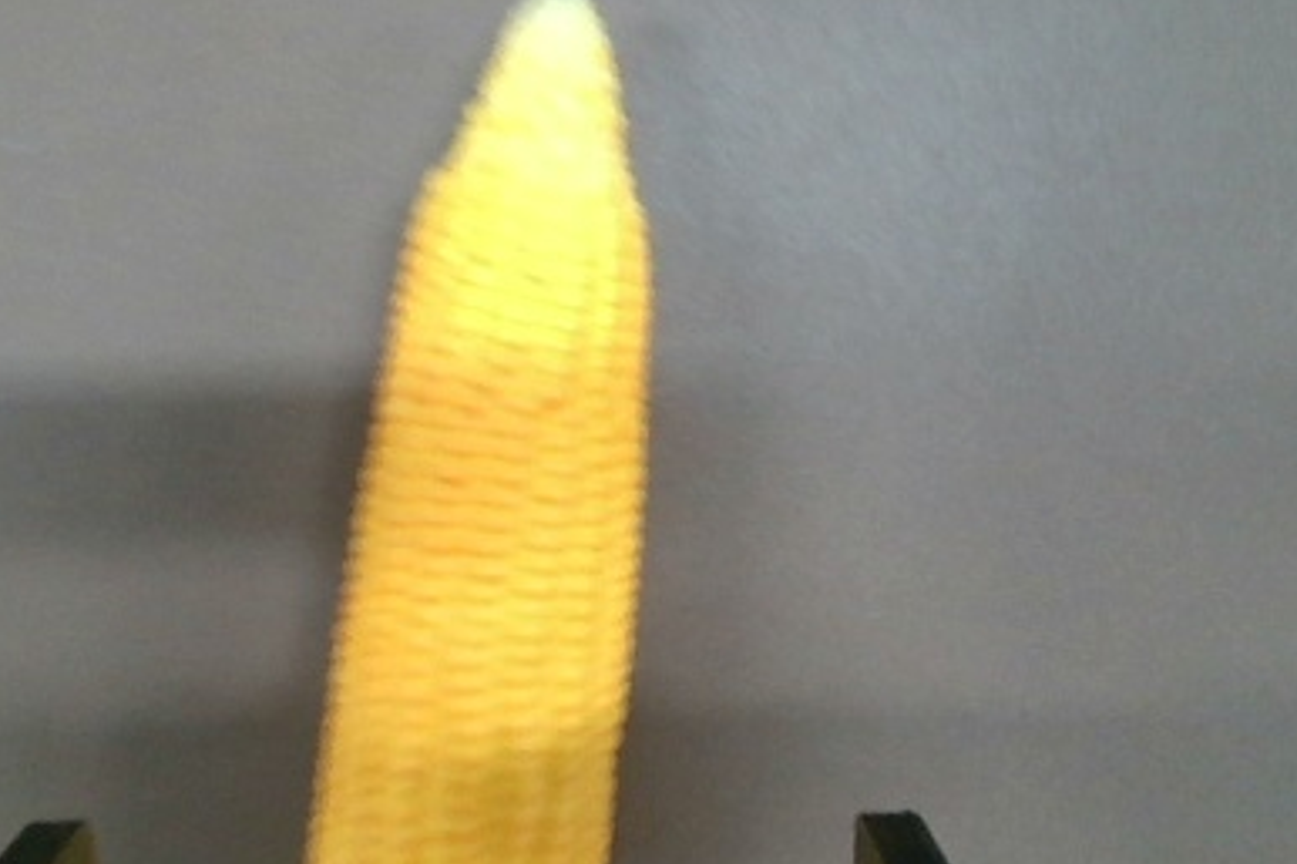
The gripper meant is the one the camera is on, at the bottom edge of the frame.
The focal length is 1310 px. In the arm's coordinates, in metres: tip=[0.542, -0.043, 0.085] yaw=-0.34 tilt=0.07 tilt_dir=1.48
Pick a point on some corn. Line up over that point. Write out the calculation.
Corn: at (458, 855)
Going straight down, the gripper lands at: (498, 739)
Error right in the picture ~ -0.006 m
Error up in the picture ~ -0.018 m
Picture right, in the arm's axes = (cos(yaw), sin(yaw)) = (cos(-0.34), sin(-0.34)) = (0.943, -0.333)
Picture up, in the arm's axes = (-sin(yaw), cos(yaw)) = (0.333, 0.943)
Move = error right * picture right + error up * picture up = -0.006 * (0.943, -0.333) + (-0.018) * (0.333, 0.943) = (-0.012, -0.015) m
Goal = tip + move = (0.542, -0.043) + (-0.012, -0.015) = (0.530, -0.058) m
Length of the move = sqrt((-0.012)**2 + (-0.015)**2) = 0.019 m
Lined up already (within 0.02 m)? 0.019 < 0.02, so yes
